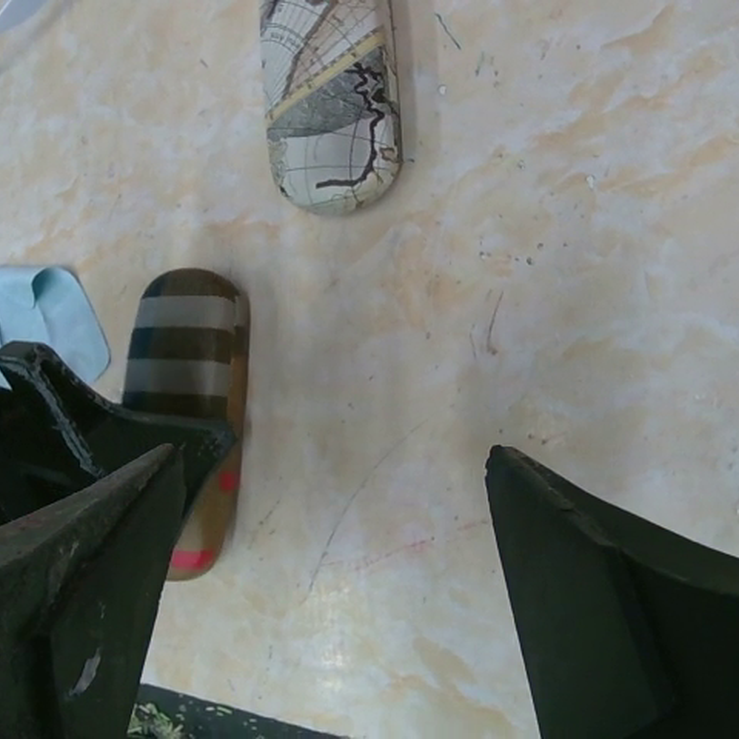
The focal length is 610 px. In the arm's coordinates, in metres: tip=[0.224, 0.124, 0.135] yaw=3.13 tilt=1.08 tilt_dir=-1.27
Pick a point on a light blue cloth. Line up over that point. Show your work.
Light blue cloth: at (23, 304)
Spot straight below the gripper: (485, 455)
Gap right in the picture ≈ -0.319 m
Gap up in the picture ≈ 0.099 m
Picture right, in the arm's axes = (cos(yaw), sin(yaw)) = (cos(3.13), sin(3.13)) = (-1.000, 0.012)
Picture up, in the arm's axes = (-sin(yaw), cos(yaw)) = (-0.012, -1.000)
Move = gap right * picture right + gap up * picture up = -0.319 * (-1.000, 0.012) + 0.099 * (-0.012, -1.000) = (0.318, -0.103) m
New position = tip + move = (0.224, 0.124) + (0.318, -0.103) = (0.542, 0.021) m
Length of the move = sqrt(0.318^2 + (-0.103)^2) = 0.334 m
Lined up to begin with (within 0.02 m)? 0.334 >= 0.02, so no
